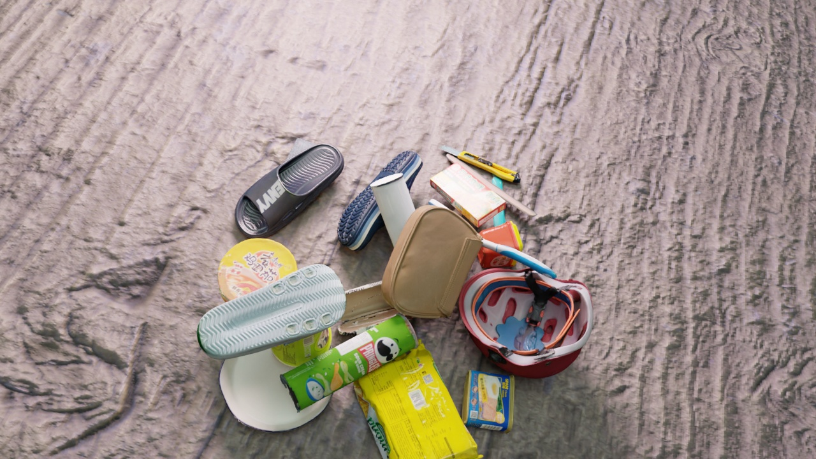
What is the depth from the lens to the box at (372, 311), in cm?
110.9
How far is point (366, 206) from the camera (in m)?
1.162
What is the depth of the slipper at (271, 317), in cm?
89.9
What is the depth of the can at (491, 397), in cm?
106.4
